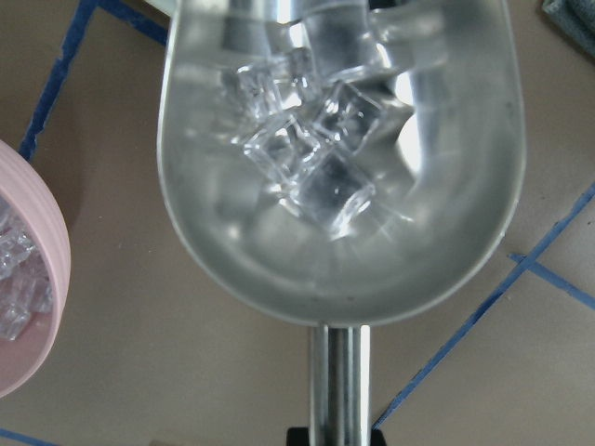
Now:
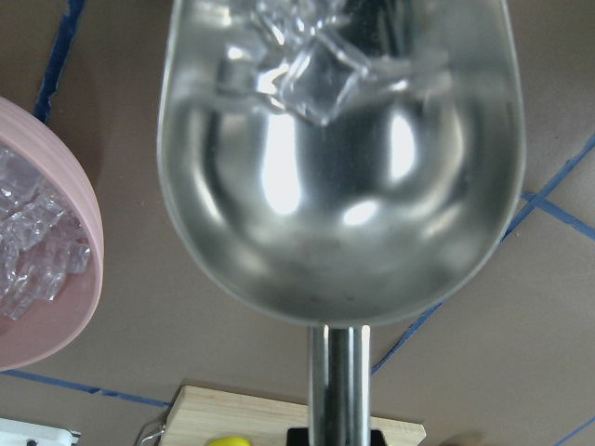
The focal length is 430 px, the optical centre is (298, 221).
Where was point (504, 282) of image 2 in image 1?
[497, 350]
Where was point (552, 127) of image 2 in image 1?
[538, 188]
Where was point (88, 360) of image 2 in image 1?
[52, 414]
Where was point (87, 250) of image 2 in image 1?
[51, 288]
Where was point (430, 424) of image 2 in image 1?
out of view
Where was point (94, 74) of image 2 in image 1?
[81, 116]
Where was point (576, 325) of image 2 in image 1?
[579, 402]
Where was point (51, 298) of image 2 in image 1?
[13, 338]
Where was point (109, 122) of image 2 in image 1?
[92, 162]
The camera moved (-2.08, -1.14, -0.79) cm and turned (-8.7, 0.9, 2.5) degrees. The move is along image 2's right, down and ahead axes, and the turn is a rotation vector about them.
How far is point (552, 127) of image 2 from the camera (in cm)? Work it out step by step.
Match in image 1: (538, 188)
Lens distortion: small
Corrected for the turn = (538, 188) rotated by (8.7, -0.9, -2.5) degrees = (532, 111)
Parallax in x = 532 - 552 = -20 px
Pixels from centre = 532 - 298 = 234 px
Depth = (focal length * move right - pixels from centre * move ahead) / parallax = (430 * (-2.08) - 234 * (-0.79)) / (-20) = (-894.4 - (-184.86)) / (-20) = -709.54 / (-20) = 35.5 cm
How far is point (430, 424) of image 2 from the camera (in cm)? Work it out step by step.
Match in image 1: out of view, so can't triangulate
Depth by eye ≈ 58.5 cm
